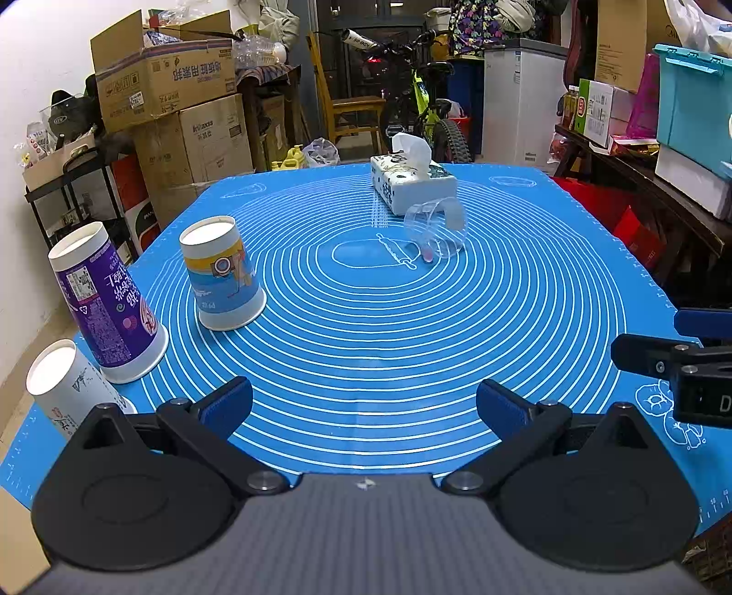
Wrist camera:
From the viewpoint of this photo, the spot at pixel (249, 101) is 114 cm away.
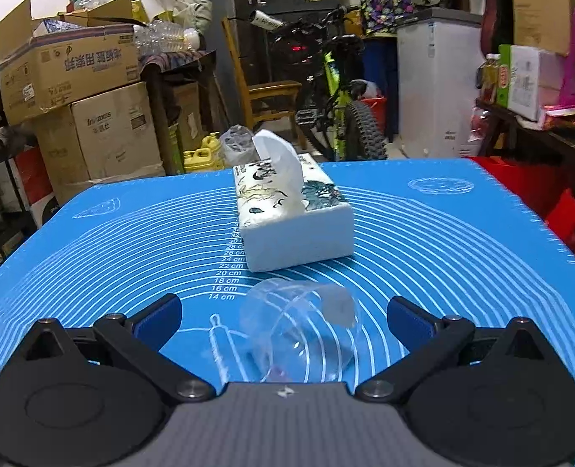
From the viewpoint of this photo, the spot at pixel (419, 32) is 113 cm away.
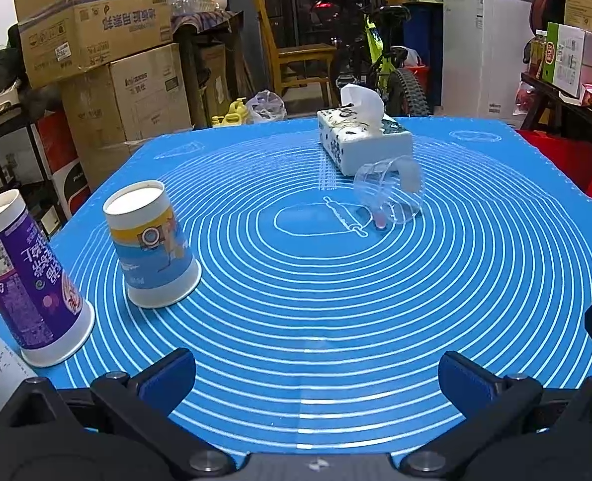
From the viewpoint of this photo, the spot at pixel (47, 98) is 96 cm away.
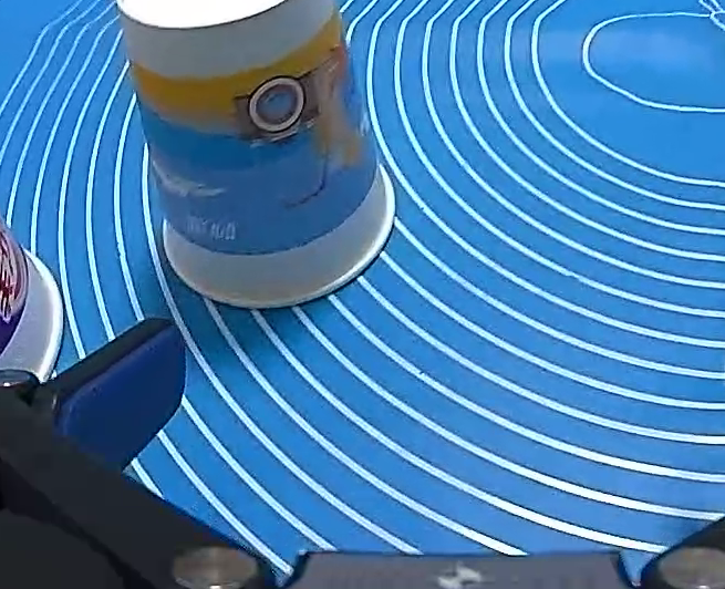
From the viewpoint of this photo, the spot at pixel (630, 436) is 19 cm away.
